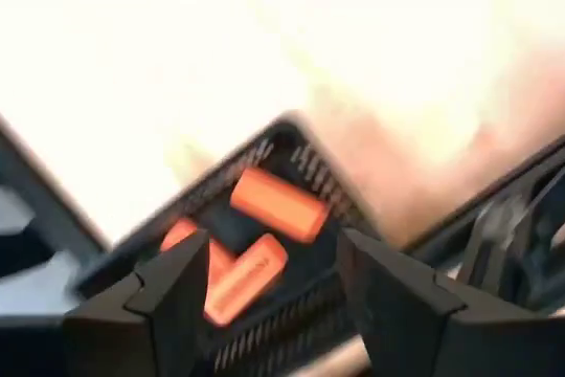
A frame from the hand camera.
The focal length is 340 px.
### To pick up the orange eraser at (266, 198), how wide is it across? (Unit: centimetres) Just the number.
2.5

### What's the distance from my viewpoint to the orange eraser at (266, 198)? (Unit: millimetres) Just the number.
184

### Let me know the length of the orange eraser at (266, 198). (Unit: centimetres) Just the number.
5.2

